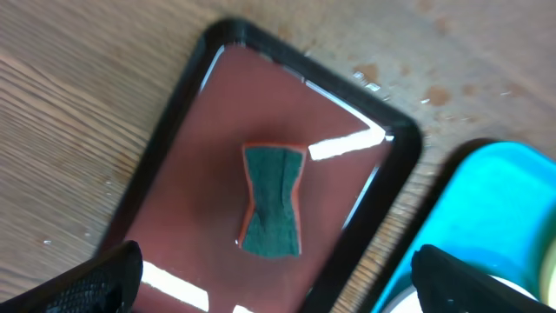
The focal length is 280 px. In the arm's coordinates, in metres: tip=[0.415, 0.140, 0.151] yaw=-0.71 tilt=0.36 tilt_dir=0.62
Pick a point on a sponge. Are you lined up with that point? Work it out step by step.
Sponge: at (274, 202)
Where the gripper would land: (263, 182)
Offset right in the image ≈ 0.008 m
Offset up in the image ≈ -0.015 m
Image right, in the arm's axes = (cos(yaw), sin(yaw)) = (cos(-0.71), sin(-0.71)) = (0.758, -0.652)
Image up, in the arm's axes = (-sin(yaw), cos(yaw)) = (0.652, 0.758)
Move = offset right × image right + offset up × image up = 0.008 × (0.758, -0.652) + (-0.015) × (0.652, 0.758) = (-0.004, -0.017) m
Target = tip + move = (0.415, 0.140) + (-0.004, -0.017) = (0.411, 0.123) m
Length of the move = √((-0.004)² + (-0.017)²) = 0.017 m
Lined up (within 0.02 m)? 0.017 < 0.02, so yes
